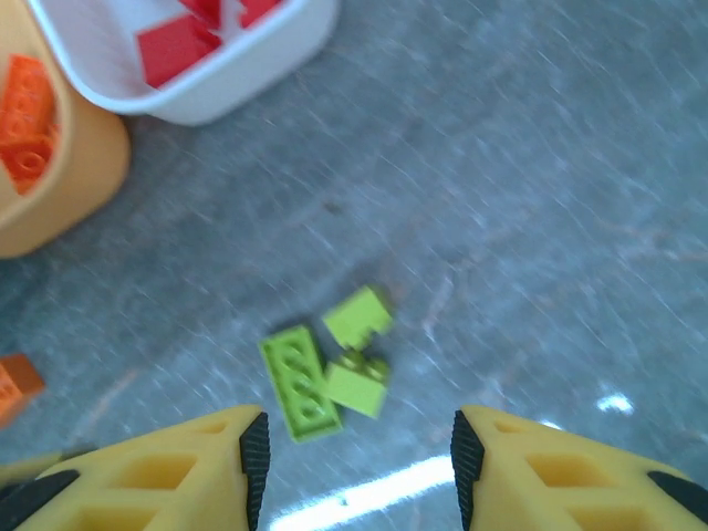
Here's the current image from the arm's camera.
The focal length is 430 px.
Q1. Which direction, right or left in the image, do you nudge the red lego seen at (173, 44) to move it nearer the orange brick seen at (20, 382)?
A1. Left.

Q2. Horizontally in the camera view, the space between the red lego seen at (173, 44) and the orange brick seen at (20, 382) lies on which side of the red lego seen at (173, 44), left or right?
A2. Left.

